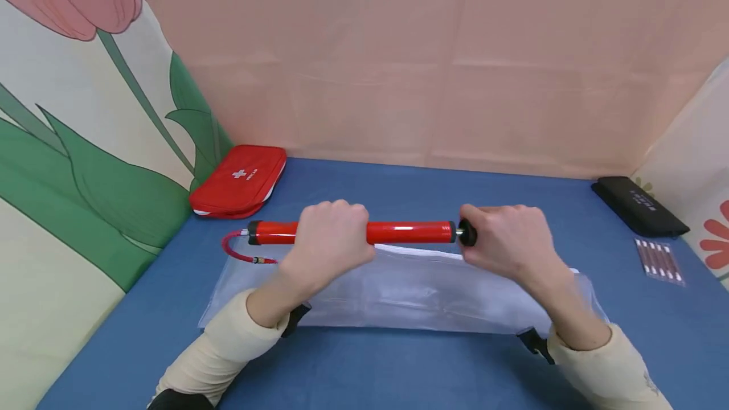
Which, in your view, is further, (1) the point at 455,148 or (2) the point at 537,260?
(1) the point at 455,148

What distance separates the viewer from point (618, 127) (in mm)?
572

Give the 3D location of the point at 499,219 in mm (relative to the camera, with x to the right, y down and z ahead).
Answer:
(140, 17, 289)

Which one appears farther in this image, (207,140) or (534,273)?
(207,140)

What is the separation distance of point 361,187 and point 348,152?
4.85 inches

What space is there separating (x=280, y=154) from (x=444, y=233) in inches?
20.03

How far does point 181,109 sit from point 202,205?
0.219m

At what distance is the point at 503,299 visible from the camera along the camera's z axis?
403mm

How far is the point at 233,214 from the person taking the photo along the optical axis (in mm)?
558

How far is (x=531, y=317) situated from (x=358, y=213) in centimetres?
30.8

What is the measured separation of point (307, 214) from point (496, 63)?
47.2cm

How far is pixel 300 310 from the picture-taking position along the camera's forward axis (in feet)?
1.123

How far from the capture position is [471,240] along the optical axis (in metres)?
0.317

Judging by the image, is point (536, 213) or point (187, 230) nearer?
point (536, 213)

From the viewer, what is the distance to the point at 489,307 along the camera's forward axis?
39.5cm

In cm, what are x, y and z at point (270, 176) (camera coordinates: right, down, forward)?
(-22.3, -7.0, 61.3)

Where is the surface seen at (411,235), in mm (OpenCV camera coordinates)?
(50, 40, 321)

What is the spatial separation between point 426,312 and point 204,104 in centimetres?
64.2

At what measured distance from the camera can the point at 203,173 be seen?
2.010 ft

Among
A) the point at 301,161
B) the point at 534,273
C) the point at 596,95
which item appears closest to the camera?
the point at 534,273

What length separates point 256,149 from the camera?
2.266 feet

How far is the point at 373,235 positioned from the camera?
32.2 centimetres

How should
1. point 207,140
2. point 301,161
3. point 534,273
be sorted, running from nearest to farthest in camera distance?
point 534,273, point 207,140, point 301,161
